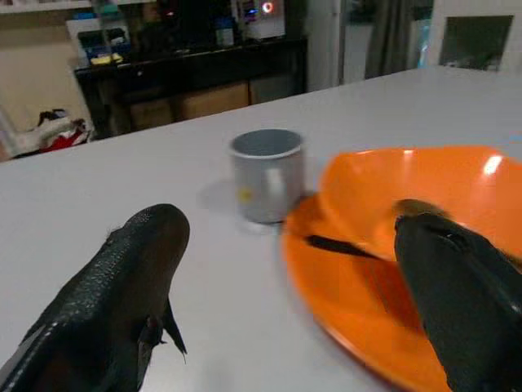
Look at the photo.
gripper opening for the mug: 6.7 centimeters
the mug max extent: 10.3 centimeters
